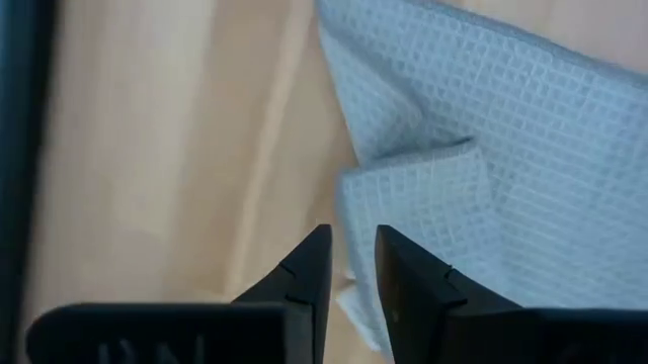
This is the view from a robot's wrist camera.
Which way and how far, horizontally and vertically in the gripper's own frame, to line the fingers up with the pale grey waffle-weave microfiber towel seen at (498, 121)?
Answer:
Right: 3.4 inches, up: 1.0 inches.
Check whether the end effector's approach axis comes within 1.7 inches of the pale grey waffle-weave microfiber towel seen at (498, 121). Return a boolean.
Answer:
False
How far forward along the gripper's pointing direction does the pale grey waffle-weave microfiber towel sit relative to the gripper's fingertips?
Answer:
Approx. 3.6 inches.
